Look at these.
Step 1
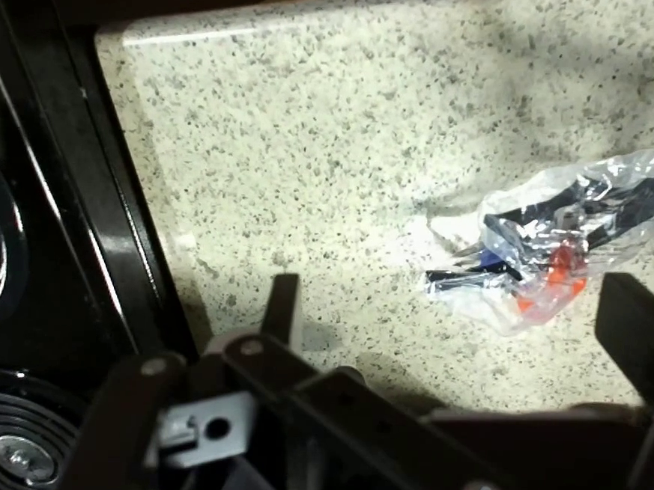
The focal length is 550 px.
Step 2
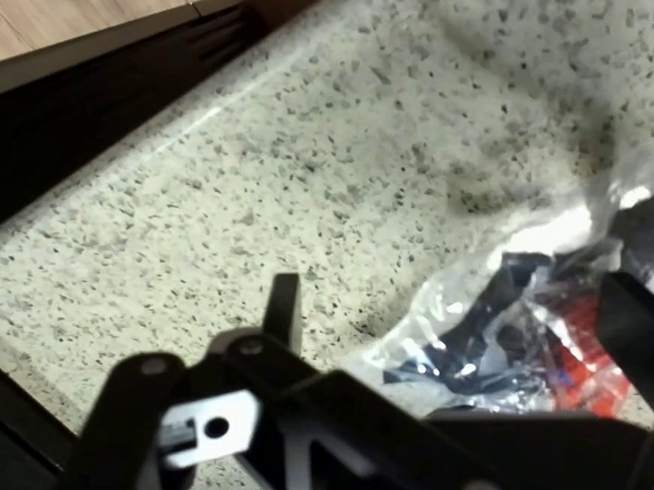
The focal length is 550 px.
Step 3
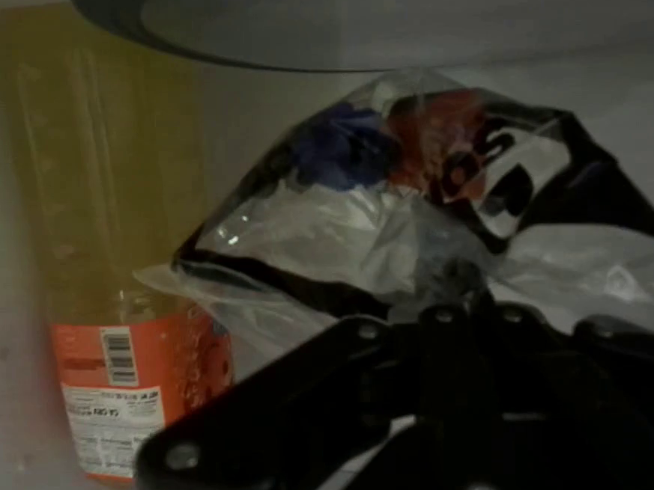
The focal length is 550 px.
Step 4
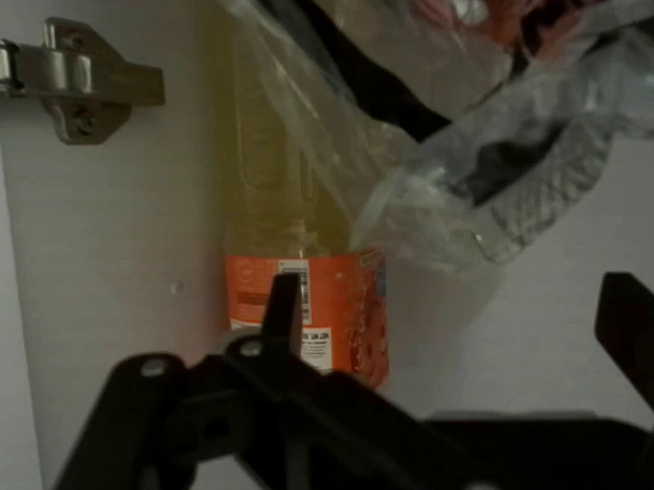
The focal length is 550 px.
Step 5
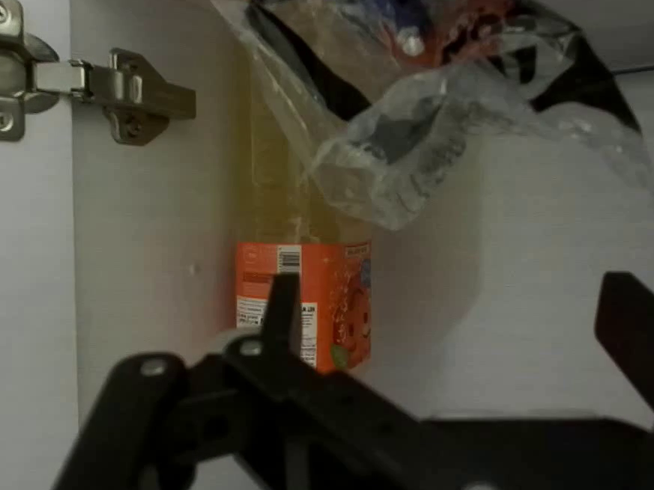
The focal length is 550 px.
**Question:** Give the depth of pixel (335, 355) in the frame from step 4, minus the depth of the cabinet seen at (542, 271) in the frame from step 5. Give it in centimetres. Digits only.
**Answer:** -15.7

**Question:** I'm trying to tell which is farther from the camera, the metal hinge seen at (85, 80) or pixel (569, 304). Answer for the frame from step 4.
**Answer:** pixel (569, 304)

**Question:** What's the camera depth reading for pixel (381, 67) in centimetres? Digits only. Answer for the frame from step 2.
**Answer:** 21.3

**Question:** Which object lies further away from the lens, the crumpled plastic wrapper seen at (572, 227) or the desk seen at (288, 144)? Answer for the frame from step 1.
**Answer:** desk

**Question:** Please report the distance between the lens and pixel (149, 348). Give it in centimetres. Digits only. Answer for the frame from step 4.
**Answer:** 27.7

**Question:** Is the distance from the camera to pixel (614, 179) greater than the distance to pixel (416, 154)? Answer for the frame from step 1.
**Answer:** no

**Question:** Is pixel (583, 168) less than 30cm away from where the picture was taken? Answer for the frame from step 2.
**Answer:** yes

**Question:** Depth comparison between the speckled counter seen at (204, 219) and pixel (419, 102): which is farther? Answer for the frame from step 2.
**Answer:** speckled counter seen at (204, 219)

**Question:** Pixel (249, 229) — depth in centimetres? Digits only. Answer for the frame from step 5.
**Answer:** 34.2

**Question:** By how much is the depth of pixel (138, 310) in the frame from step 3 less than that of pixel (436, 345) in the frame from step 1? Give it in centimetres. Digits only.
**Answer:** 15.8

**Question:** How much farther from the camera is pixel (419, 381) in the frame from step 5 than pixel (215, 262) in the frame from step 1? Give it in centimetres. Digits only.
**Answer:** 6.5

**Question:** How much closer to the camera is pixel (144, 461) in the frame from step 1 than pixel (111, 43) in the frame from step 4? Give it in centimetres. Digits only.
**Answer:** 15.4

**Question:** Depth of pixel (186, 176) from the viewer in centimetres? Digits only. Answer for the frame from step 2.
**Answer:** 24.5

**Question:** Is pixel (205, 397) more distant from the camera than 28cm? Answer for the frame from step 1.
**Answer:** no

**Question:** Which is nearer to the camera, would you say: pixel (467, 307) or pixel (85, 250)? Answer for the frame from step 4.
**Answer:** pixel (85, 250)

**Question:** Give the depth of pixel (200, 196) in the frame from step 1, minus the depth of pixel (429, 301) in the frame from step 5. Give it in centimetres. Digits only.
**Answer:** -8.2

